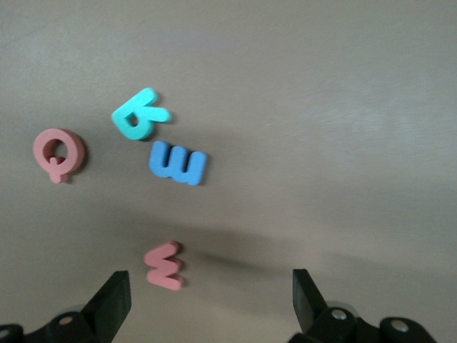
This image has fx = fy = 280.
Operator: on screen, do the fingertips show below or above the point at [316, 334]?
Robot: above
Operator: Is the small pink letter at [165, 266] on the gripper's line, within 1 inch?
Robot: no
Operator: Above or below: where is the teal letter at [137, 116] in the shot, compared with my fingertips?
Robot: above
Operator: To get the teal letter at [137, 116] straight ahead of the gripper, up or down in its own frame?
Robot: up
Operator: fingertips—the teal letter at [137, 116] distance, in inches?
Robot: about 4.5 inches
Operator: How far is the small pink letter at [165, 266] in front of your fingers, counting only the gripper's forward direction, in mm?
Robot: about 37 millimeters
